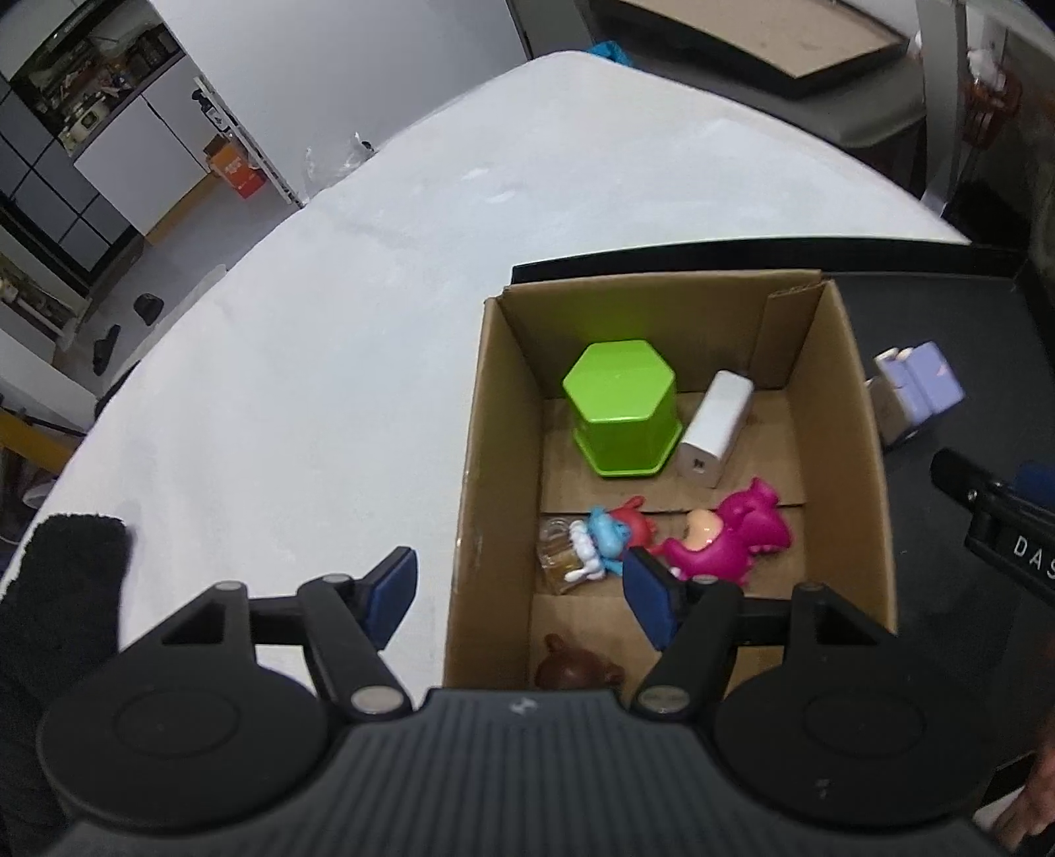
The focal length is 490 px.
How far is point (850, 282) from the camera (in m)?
0.258
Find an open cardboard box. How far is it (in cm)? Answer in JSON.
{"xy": [864, 462], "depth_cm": 14.5}
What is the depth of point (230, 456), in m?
0.367
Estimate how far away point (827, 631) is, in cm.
7.8
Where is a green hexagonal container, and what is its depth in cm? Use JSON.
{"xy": [620, 403], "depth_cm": 20.7}
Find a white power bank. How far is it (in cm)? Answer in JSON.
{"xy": [716, 429], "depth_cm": 20.7}
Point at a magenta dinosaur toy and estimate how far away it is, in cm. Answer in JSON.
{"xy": [732, 534], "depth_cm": 19.8}
